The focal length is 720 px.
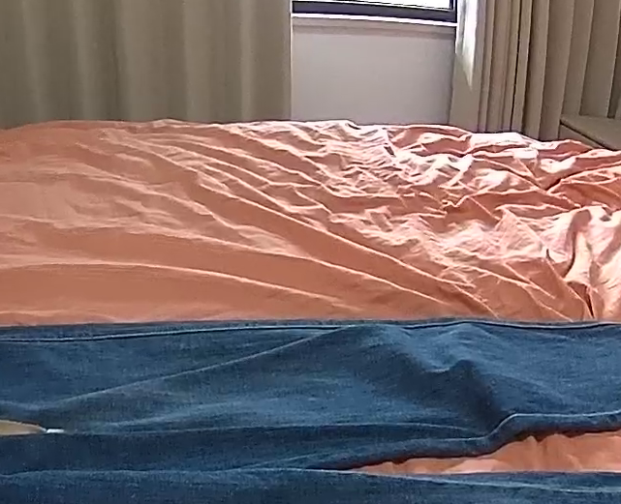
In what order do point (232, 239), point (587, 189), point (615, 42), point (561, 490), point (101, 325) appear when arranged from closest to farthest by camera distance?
point (561, 490)
point (101, 325)
point (232, 239)
point (587, 189)
point (615, 42)

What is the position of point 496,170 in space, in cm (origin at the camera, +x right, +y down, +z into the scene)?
(32.1, -14.3, 120.5)

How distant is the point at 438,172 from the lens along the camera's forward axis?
1145 millimetres

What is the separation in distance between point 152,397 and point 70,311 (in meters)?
0.160

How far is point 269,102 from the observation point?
1928 millimetres

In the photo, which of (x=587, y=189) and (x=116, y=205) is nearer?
(x=116, y=205)

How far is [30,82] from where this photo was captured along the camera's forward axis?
173.5 cm

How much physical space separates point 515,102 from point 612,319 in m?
1.396

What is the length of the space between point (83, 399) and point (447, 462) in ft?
0.953

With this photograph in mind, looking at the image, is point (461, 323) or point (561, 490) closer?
point (561, 490)

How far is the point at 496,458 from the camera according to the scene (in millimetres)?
545

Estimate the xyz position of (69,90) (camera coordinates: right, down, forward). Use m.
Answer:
(-0.607, -0.436, 1.783)

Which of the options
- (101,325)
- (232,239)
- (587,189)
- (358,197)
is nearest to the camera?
(101,325)

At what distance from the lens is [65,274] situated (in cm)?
72.6

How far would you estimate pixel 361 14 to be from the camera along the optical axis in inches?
80.30

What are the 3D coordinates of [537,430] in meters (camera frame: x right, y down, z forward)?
(0.196, 0.141, 0.576)

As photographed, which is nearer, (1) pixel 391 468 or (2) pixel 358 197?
(1) pixel 391 468

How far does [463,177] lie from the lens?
3.751 ft

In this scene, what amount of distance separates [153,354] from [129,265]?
163 millimetres

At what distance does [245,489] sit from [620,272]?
2.064 ft

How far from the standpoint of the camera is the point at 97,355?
609mm

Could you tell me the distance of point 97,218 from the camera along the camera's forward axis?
88.5cm

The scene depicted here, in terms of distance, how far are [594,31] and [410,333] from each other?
1.778 metres
